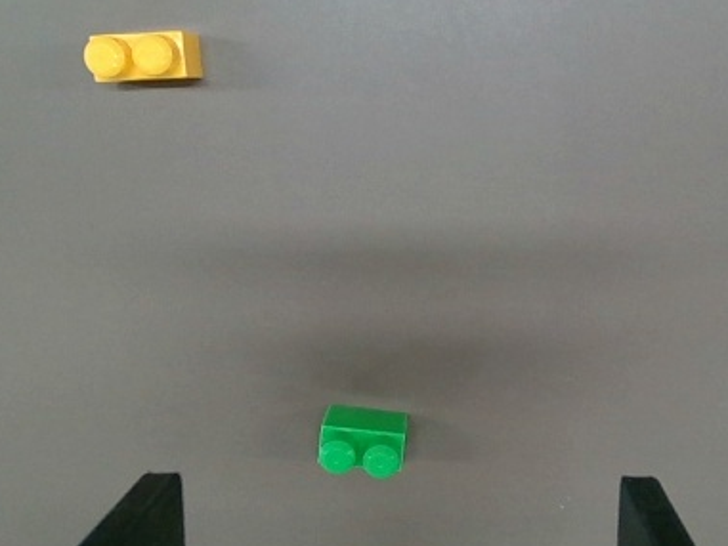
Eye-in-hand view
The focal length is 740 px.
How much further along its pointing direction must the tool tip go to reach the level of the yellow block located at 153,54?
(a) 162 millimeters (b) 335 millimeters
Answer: (b)
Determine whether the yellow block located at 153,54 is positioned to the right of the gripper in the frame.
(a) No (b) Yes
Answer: (a)
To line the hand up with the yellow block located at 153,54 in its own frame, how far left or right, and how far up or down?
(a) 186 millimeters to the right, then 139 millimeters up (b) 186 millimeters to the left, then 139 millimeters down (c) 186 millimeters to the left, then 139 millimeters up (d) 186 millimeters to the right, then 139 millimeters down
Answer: (c)
